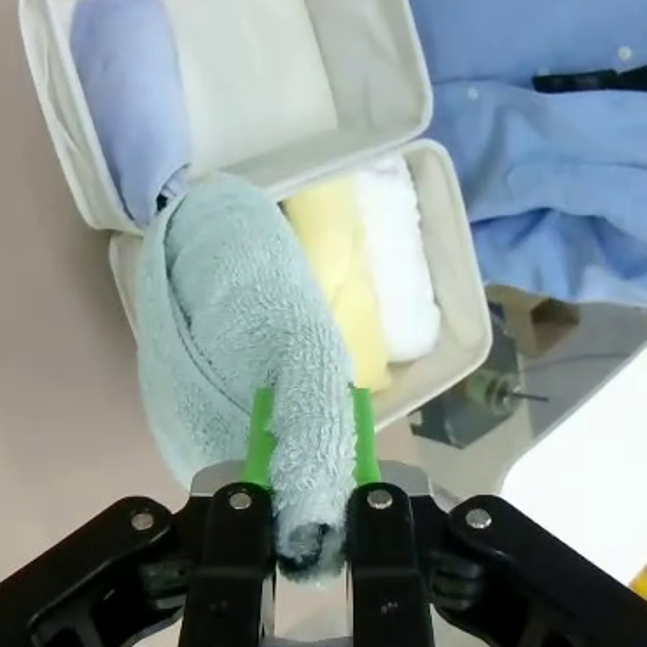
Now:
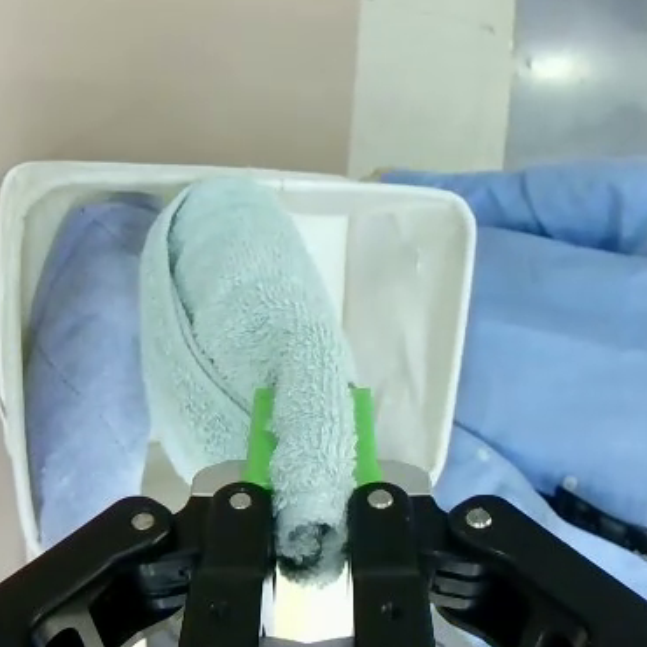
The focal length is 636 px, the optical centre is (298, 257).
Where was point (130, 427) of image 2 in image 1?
[165, 93]
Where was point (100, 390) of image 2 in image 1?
[134, 78]
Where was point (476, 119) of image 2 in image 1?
out of view
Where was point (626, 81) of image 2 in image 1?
out of view
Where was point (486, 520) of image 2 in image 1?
on the gripper
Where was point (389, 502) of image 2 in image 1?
on the gripper
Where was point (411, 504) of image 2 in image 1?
on the gripper
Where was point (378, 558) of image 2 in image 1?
on the gripper
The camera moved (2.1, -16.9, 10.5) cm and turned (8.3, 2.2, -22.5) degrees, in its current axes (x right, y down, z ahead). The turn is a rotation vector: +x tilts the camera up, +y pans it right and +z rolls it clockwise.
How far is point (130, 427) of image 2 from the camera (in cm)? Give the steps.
Same point in image 1: (165, 93)
Lens distortion: too large to triangulate
Depth: about 31.7 cm
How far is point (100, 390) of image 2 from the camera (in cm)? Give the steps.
Same point in image 1: (134, 78)
Lens distortion: too large to triangulate
Depth: about 31.8 cm
